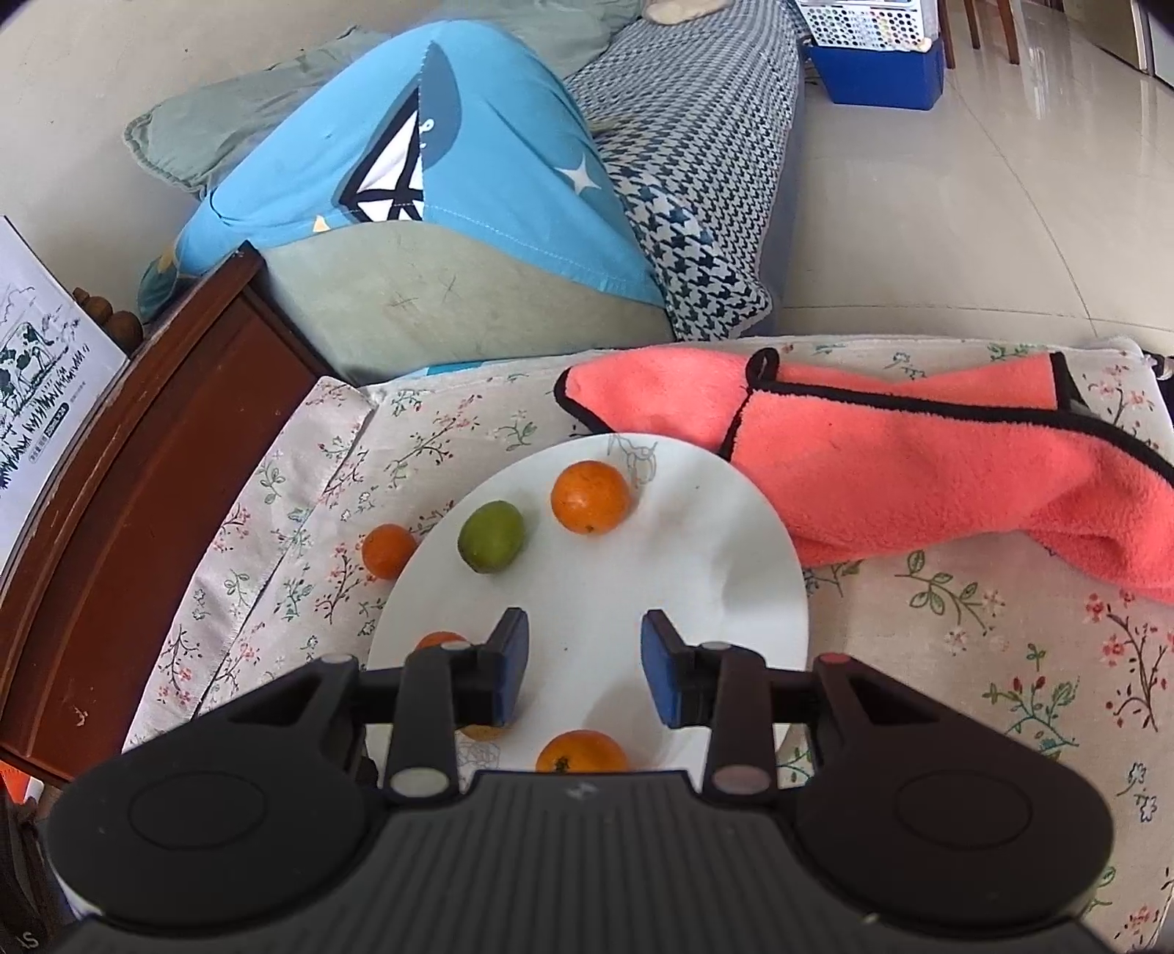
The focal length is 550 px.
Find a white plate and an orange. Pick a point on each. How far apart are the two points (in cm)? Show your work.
White plate: at (703, 551), depth ≈ 21.0 cm
Orange: at (588, 498), depth ≈ 23.2 cm
Offset across the image ≈ 4.9 cm
Depth offset = 23.2 − 21.0 = 2.2 cm
Distance = √(offset across the image² + depth offset²) = √(4.9² + 2.2²) = 5.4 cm
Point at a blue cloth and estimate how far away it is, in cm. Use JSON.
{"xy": [450, 127], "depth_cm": 24.1}
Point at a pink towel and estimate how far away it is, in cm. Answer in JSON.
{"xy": [866, 468], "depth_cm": 18.0}
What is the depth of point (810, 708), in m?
0.08
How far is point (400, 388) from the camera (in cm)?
42.0
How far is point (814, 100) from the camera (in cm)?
121.4
